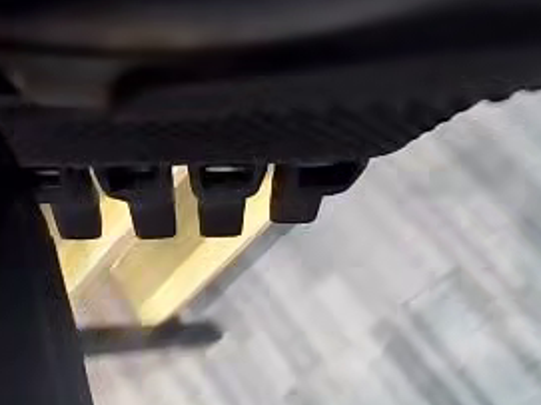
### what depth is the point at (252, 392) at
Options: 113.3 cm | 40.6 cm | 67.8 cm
67.8 cm

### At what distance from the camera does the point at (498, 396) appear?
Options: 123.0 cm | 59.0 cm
59.0 cm

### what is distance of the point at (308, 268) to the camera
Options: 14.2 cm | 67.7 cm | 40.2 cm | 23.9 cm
67.7 cm

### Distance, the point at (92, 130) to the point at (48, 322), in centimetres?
2.1 cm

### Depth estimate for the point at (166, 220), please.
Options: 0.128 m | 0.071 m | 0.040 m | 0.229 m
0.128 m

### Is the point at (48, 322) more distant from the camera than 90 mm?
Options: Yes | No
No

